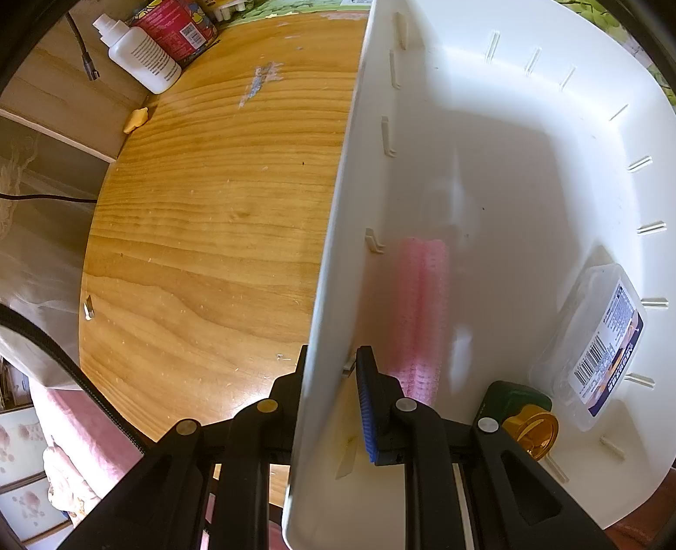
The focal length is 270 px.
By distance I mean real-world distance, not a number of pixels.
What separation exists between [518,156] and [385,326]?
145 mm

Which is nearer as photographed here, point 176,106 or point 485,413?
point 485,413

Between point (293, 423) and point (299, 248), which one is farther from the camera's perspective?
point (299, 248)

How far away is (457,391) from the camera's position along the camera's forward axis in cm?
13.3

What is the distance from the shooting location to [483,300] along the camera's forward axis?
135 mm

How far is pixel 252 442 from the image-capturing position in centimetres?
5.9

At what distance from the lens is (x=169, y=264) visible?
0.581ft

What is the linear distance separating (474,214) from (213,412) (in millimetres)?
221

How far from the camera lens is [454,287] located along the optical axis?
0.138 m

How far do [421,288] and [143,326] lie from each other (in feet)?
0.703

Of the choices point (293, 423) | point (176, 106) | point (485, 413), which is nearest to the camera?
point (293, 423)

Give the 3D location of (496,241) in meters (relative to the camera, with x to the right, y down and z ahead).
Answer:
(0.093, -0.020, 0.136)

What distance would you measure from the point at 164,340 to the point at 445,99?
0.276 meters

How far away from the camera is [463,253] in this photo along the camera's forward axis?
139 mm

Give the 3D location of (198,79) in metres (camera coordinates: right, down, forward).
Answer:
(-0.143, -0.206, 0.194)

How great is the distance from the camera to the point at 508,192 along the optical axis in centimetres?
13.6

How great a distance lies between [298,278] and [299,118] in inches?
4.59

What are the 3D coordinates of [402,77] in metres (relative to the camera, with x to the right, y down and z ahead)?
(0.047, -0.145, 0.151)

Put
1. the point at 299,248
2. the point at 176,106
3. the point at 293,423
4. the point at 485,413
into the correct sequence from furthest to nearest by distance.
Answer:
the point at 176,106
the point at 299,248
the point at 485,413
the point at 293,423

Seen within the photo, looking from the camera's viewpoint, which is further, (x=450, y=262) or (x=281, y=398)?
(x=450, y=262)

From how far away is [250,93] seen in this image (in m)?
0.179

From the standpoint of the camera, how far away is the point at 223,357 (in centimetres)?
16.4

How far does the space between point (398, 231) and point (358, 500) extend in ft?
0.564
